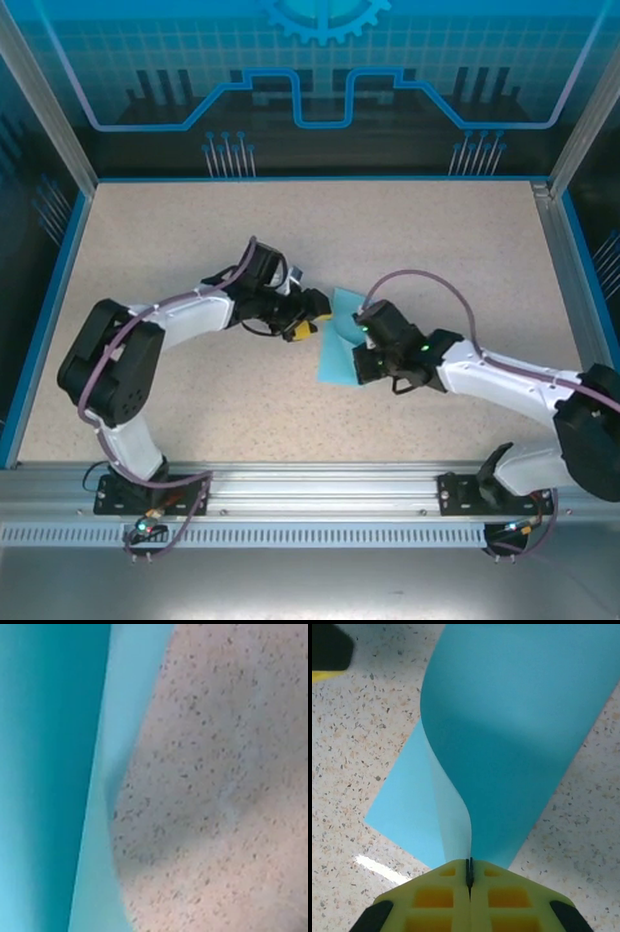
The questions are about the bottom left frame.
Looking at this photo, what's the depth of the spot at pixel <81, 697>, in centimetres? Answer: 18.3 centimetres
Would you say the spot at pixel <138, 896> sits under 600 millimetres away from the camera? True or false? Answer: true
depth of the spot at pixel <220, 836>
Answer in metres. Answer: 0.304 metres
